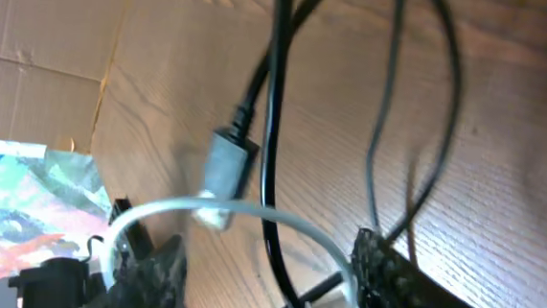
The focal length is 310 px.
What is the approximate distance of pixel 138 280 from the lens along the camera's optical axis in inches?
2.54

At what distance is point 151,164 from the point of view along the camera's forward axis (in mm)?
509

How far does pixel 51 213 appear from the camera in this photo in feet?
2.883

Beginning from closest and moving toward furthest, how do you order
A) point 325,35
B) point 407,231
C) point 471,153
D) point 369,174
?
1. point 471,153
2. point 407,231
3. point 369,174
4. point 325,35

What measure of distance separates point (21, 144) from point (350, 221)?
2.904 ft

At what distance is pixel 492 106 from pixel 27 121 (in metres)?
0.942

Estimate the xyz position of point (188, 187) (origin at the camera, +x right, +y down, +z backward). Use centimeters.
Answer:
(-11.4, 4.5, -41.4)

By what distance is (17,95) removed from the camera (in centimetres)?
71.9

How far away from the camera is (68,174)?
858 mm

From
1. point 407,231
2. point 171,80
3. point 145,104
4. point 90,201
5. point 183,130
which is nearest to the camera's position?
point 407,231

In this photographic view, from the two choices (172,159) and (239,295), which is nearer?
(239,295)

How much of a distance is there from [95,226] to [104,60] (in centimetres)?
52.1

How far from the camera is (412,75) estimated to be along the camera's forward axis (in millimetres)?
215

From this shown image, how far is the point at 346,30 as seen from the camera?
0.258 m

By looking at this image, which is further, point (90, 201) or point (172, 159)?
point (90, 201)

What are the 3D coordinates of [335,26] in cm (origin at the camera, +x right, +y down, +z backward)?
(5.3, -10.9, -26.6)

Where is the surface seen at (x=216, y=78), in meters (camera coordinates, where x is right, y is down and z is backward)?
(-0.072, -0.096, -0.392)

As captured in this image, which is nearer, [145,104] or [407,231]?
[407,231]

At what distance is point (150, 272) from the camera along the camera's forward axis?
0.225ft

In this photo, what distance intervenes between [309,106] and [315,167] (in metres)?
0.054

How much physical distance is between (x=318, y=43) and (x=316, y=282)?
0.204m

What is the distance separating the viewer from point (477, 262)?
6.96 inches

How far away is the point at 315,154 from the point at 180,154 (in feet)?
0.791
